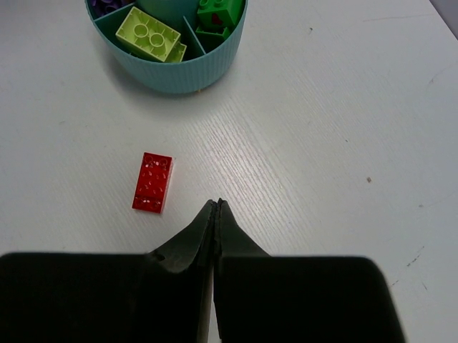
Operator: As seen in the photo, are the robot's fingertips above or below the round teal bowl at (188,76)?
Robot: Below
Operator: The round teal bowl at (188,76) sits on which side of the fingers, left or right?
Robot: Left
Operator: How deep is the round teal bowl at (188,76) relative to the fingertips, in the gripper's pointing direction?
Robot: 166 mm
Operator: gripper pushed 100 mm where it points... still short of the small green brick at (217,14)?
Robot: Yes
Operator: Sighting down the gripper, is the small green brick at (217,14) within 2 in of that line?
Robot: Yes
